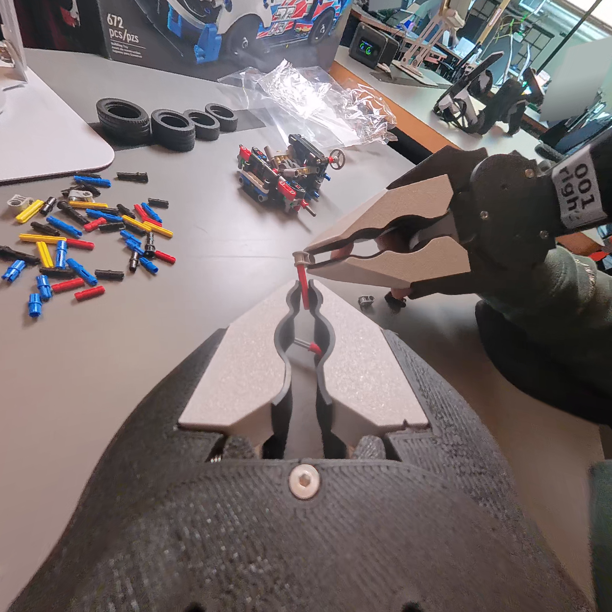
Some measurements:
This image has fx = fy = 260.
Compute the depth of the grey table at (205, 314) in camera coordinates.
Answer: 0.190 m
how far point (54, 473) from the grey table at (205, 314)
Answer: 0.109 m
Point (244, 198): less than 0.1 m from camera?
Answer: no
For point (54, 473) and point (533, 249), whose distance to the camera is larger?
Answer: point (533, 249)
